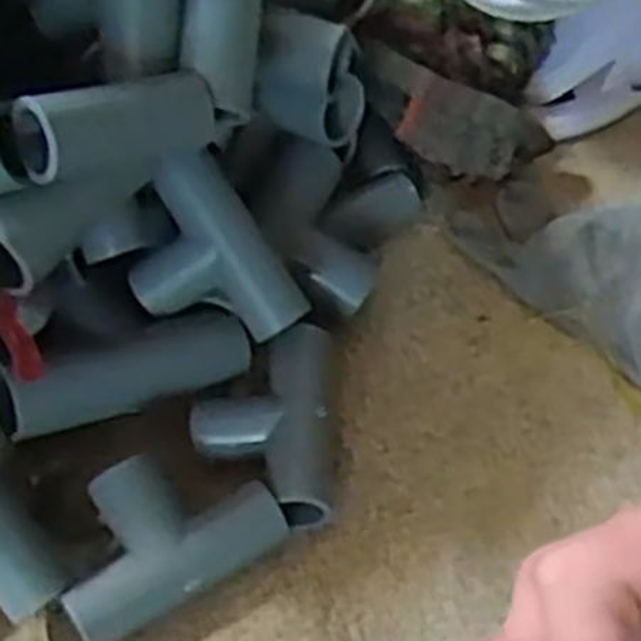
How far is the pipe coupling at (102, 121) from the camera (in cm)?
39.1
